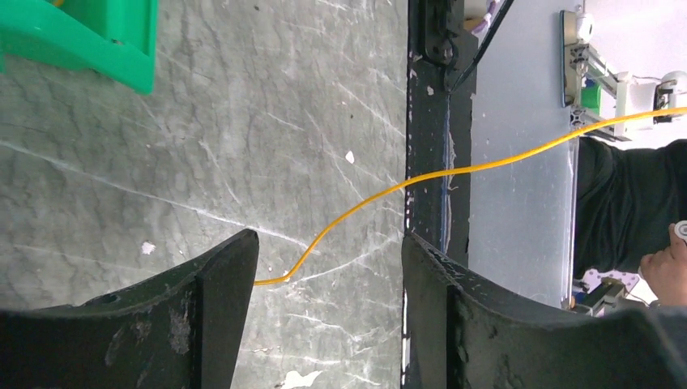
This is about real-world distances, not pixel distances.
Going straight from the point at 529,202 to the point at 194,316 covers 570 millimeters.
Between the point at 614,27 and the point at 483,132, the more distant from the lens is the point at 614,27.
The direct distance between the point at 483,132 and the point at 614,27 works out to 1911 millimeters.
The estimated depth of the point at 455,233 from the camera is 398 millimeters.
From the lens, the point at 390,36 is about 313 millimeters away.
